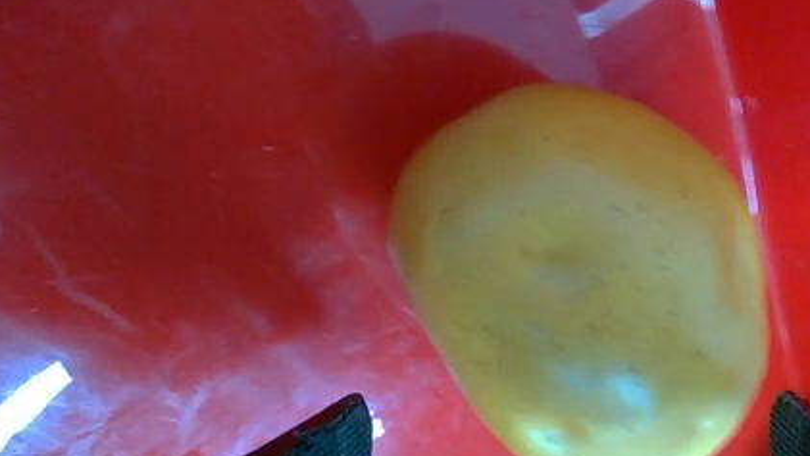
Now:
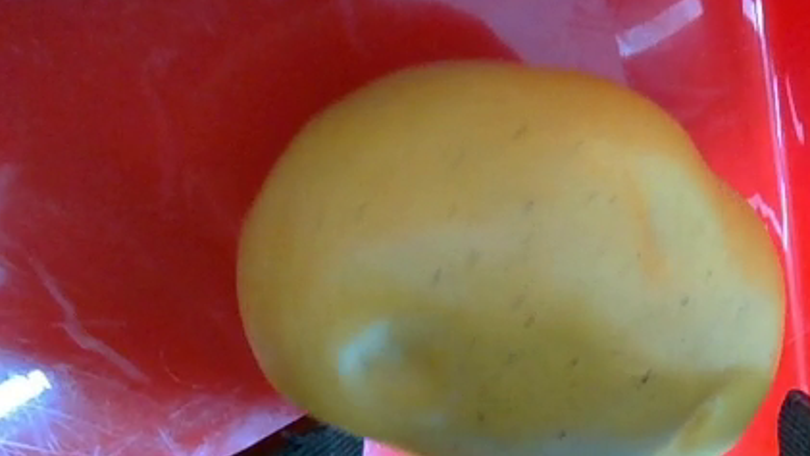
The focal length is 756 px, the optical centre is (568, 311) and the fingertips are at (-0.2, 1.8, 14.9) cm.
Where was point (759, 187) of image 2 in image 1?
[719, 148]
